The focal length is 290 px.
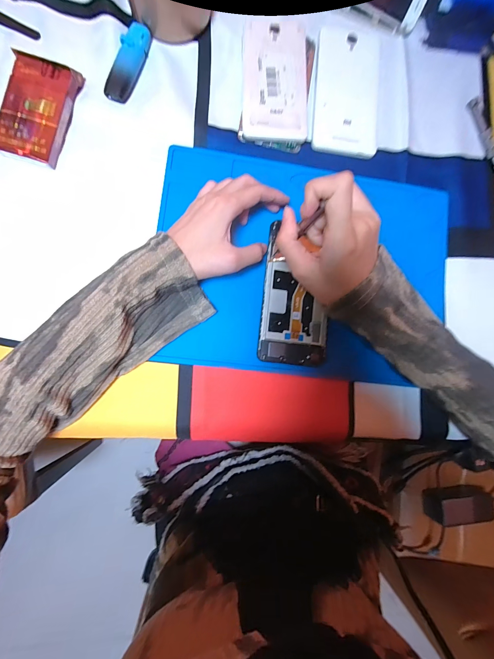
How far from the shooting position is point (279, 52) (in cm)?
31.6

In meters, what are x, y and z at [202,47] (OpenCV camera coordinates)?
(-0.050, -0.316, 0.319)

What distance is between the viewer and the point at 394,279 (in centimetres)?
28.0

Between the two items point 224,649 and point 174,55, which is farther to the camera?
point 174,55

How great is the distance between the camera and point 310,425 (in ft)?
0.992

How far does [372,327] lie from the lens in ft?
0.843

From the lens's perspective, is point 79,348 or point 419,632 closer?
point 79,348

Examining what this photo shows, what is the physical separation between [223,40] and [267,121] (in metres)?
0.113

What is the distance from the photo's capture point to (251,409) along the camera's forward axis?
11.68 inches

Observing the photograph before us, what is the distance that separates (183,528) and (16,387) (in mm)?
276

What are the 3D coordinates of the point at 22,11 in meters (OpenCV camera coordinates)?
(-0.237, -0.335, 0.301)

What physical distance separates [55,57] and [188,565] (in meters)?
0.563

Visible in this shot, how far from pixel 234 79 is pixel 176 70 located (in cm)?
6.4

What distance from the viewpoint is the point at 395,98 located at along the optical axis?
0.337 metres

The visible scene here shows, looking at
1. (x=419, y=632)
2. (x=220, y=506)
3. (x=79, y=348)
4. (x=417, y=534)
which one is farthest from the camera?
(x=417, y=534)

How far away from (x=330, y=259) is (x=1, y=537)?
0.322 m

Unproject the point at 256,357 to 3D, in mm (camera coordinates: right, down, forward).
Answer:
(10, 29, 295)

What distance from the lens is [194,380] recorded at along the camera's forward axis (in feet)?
0.947

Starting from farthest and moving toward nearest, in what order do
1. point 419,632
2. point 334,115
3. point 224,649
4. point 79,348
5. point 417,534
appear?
point 417,534, point 419,632, point 334,115, point 79,348, point 224,649

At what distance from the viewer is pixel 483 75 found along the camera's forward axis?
35.9 cm

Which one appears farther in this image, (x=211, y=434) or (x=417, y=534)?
(x=417, y=534)

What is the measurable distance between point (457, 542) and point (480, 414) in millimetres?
567

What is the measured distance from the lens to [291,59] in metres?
0.316
